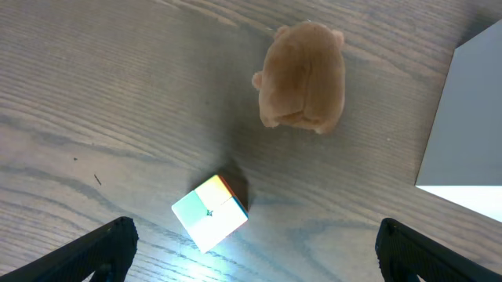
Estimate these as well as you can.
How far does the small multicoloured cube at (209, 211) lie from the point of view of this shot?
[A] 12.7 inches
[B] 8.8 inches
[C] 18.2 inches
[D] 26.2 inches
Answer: B
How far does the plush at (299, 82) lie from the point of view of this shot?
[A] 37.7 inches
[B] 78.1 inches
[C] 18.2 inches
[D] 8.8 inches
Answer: D
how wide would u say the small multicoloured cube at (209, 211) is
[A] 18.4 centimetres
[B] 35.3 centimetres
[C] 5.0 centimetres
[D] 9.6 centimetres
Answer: C
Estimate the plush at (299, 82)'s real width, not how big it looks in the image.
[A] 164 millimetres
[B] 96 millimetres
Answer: B
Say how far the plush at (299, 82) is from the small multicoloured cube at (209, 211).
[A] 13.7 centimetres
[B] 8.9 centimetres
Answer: A
